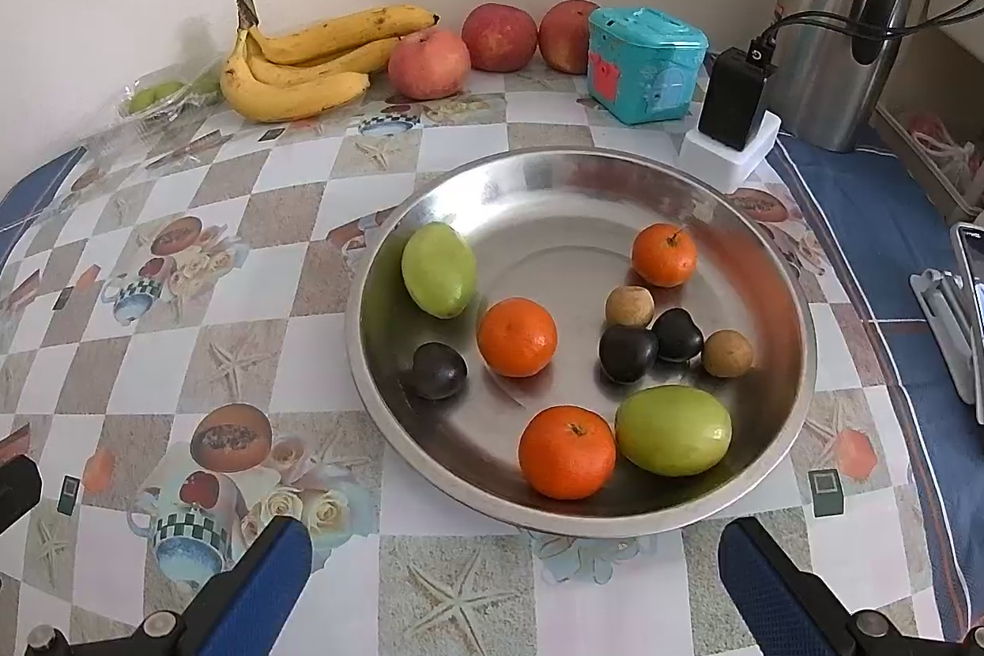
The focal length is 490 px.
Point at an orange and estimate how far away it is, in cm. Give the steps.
Pixel: (568, 443)
Edge pixels: (518, 452), (616, 452)
Apparent size = 616 - 518 = 98 px
Physical size ~ 3.9 cm
Distance = focal length * physical size / apparent size = 490 * 3.9 / 98 = 19.5 cm
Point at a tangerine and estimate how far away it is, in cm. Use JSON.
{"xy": [665, 254], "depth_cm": 24.3}
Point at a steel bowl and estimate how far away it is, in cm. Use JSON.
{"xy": [551, 222], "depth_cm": 28.7}
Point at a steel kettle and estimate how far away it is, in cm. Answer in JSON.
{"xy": [819, 104], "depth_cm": 33.0}
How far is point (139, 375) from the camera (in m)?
0.242
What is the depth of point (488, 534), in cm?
20.1
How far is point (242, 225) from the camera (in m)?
0.301
